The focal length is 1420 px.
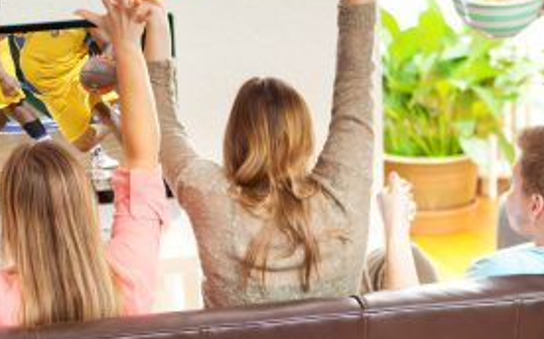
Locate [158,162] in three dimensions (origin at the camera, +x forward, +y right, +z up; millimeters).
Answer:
(2776, -222, 14)

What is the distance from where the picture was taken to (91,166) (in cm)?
459

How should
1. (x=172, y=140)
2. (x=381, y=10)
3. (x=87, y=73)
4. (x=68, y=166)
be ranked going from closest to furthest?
(x=68, y=166) → (x=172, y=140) → (x=87, y=73) → (x=381, y=10)

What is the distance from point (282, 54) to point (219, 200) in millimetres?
2212

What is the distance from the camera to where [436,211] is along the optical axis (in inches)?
251

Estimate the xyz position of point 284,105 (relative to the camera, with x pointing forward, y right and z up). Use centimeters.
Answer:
(276, 2, 12)

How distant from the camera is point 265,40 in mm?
4851

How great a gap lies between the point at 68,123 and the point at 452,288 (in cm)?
227

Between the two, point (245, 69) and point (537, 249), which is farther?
point (245, 69)

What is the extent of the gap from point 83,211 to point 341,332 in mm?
489

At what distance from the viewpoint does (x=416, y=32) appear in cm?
639

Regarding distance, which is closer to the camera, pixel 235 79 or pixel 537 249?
pixel 537 249

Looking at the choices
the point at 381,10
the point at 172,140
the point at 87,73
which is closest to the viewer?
the point at 172,140

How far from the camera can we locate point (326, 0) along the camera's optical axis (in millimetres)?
4870

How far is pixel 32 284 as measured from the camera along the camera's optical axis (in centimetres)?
242

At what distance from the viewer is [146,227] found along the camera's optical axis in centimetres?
265

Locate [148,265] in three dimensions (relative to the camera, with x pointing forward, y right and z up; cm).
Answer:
(263, -23, -18)

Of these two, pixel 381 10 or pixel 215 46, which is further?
pixel 381 10

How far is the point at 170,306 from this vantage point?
16.1 ft

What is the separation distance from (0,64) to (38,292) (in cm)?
210

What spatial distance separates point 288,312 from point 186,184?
45 centimetres

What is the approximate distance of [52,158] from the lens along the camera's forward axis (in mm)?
2442

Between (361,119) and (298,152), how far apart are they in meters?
0.17
